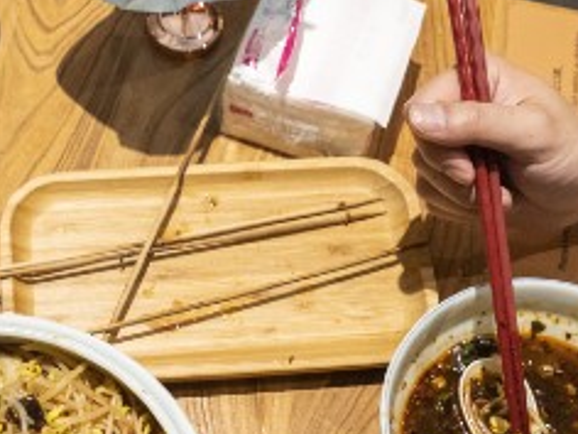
**Depth of the wooden serving tray at x=221, y=273 from the viewer, in cm?**
75 cm

**distance from the wooden serving tray at x=221, y=273 to the red chopstick at x=486, y=180, in cm?**
16 cm

**Length of the wooden serving tray at x=221, y=273 (longest side), in cm?**
26 cm

**Looking at this photo, what's the depth of the red chopstick at x=486, y=180, in cm?**
68 cm

